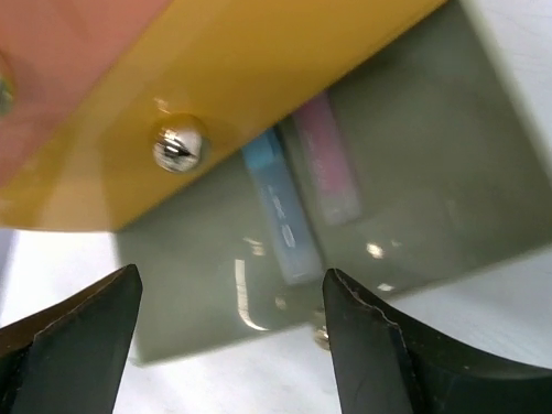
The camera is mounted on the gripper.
[request] Can you tell if the blue pen at x=282, y=211 is more than 40 centimetres away from the camera? (Y/N)
[reply] N.
[request] Can you tell if the pink pen at x=326, y=163 is more than 55 centimetres away from the camera? (Y/N)
[reply] N.
[request] Can you tell if the surface at x=363, y=341 is more than 5 centimetres away from the camera? (Y/N)
[reply] Y.
[request] Can you tell if the surface at x=32, y=304 is more than 100 centimetres away from the camera? (Y/N)
[reply] N.
[request] Can you tell if the surface at x=276, y=235 is more than 60 centimetres away from the camera? (Y/N)
[reply] N.
[request] Can you tell if the surface at x=97, y=269 is more than 93 centimetres away from the camera? (Y/N)
[reply] N.
[request] depth check: the surface at x=404, y=407 beyond the surface at x=534, y=357? (Y/N)
[reply] N.
[request] How far is the surface at x=276, y=235 from the pink pen at x=326, y=163 in centimetres?
[reply] 5.2 centimetres.
